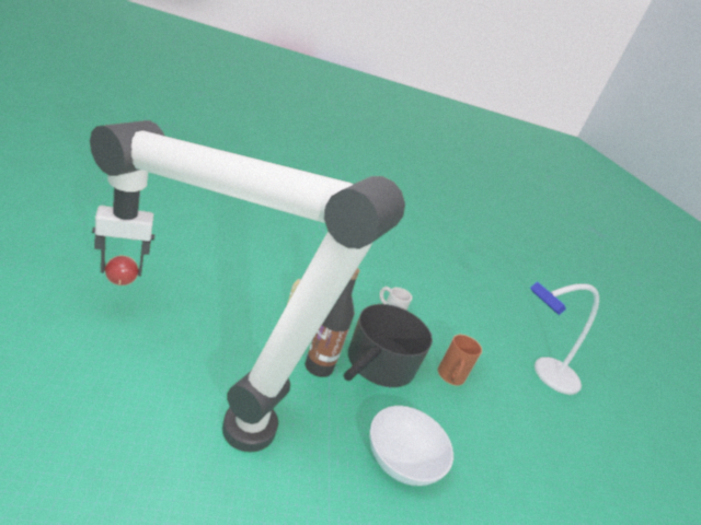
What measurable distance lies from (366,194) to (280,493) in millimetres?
606

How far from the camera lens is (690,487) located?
1.212 metres

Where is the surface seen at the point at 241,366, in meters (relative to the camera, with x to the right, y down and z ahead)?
(-0.257, 0.247, 1.120)

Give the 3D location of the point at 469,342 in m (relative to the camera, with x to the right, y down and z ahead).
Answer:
(0.325, 0.220, 1.298)

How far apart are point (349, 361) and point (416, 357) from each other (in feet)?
0.602

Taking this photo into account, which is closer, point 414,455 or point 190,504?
point 190,504

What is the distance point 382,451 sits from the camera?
102.7 centimetres

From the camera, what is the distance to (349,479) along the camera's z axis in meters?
0.953

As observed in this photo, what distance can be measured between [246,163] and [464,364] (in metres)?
0.811

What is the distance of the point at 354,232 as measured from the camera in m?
0.642

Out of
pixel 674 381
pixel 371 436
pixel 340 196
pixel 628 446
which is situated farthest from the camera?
pixel 674 381

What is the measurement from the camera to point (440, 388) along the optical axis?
125.4 cm

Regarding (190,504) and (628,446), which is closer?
(190,504)

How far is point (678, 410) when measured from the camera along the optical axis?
1481 millimetres

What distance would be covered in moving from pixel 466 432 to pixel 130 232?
0.878 meters

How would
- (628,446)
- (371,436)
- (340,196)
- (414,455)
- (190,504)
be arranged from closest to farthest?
(340,196)
(190,504)
(371,436)
(414,455)
(628,446)

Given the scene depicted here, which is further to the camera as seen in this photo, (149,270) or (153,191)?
(153,191)

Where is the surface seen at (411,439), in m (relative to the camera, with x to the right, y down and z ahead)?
(0.137, 0.399, 1.072)

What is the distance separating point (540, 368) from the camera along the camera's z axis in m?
1.430

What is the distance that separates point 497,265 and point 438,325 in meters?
0.630

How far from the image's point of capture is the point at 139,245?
1.402 metres

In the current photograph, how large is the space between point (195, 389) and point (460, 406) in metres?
0.654

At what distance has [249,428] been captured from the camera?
932 millimetres
